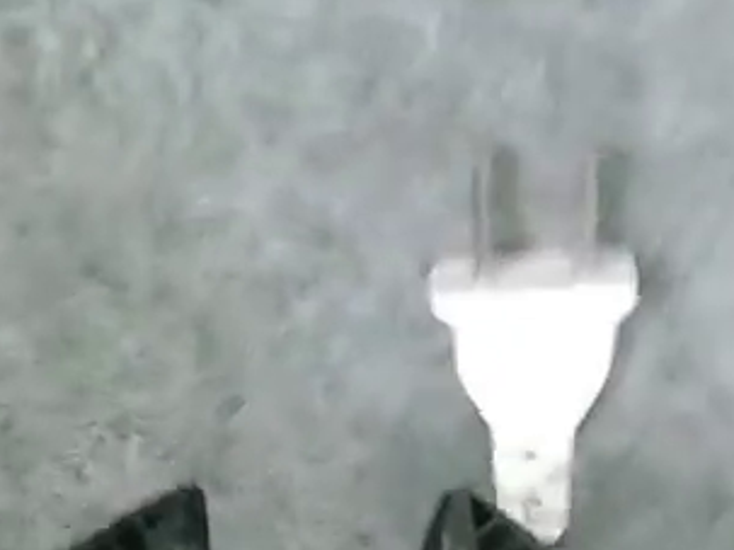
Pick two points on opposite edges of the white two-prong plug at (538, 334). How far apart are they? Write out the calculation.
Actual size ≈ 2.7 cm
Opposite edges: (430, 300), (615, 358)
Size in pixels = √((615 − 430)² + (358 − 300)²) = 194 px
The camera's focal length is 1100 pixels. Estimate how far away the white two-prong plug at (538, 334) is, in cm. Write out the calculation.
Distance from the camera = focal length × actual size / size in pixels = 1100 × 2.7 / 194 = 15.3 cm
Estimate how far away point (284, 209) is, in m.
0.147
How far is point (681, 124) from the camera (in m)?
0.138
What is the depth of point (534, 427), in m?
0.159
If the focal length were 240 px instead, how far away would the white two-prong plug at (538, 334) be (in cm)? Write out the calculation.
Distance from the camera = focal length × actual size / size in pixels = 240 × 2.7 / 194 = 3.3 cm
